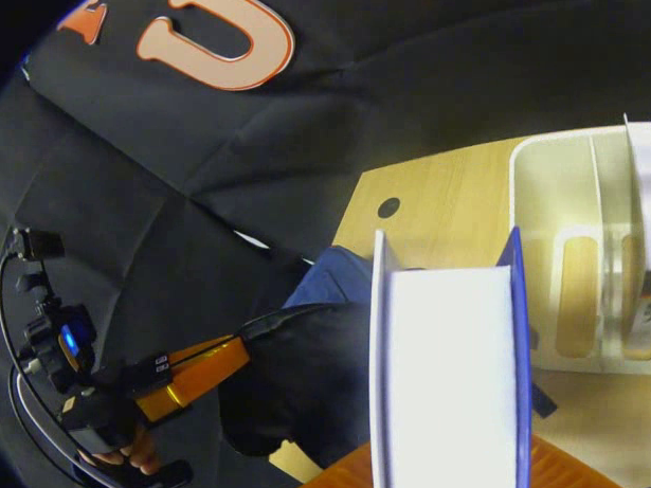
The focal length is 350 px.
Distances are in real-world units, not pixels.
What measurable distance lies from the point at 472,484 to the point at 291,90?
0.62 metres

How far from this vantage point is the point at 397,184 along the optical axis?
2.405 feet

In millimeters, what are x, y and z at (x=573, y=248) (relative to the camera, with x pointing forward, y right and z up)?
(368, 328, 1)

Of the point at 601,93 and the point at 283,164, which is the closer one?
the point at 601,93

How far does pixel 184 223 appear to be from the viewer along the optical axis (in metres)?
0.89

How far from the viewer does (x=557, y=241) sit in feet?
1.25

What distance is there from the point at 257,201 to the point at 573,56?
783mm

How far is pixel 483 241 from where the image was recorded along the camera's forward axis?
19.23 inches

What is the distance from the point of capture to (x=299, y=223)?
0.97m

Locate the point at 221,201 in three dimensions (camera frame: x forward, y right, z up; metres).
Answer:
(0.896, -0.290, 0.132)

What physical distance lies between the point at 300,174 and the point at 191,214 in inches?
12.91

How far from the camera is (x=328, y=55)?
1.425 feet

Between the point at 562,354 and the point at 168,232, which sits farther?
the point at 168,232

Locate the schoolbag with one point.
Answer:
[338,278]

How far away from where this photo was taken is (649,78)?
240mm

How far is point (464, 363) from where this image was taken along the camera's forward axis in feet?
0.26

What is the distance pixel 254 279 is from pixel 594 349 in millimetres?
918
